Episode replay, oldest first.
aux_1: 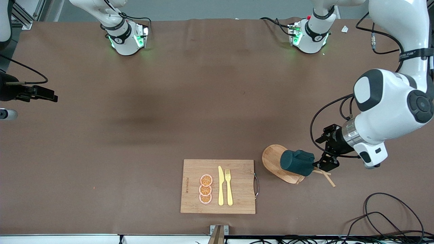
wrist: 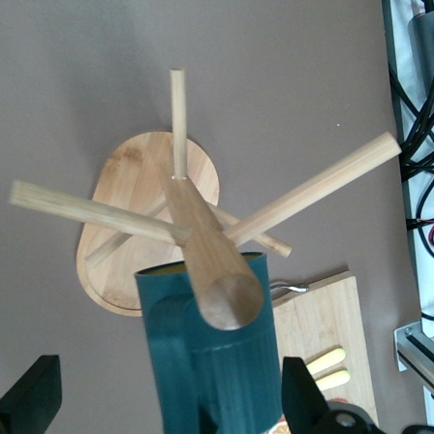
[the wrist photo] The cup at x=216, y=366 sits 21 mm from the gripper's fingertips.
